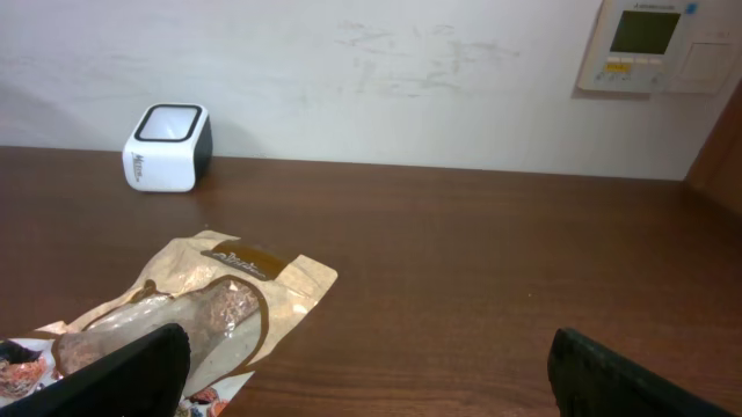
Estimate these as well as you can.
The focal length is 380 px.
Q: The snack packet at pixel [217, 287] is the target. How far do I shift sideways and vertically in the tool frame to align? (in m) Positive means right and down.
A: [-0.123, 0.115]
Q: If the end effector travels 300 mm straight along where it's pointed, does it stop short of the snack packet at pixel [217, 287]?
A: Nope
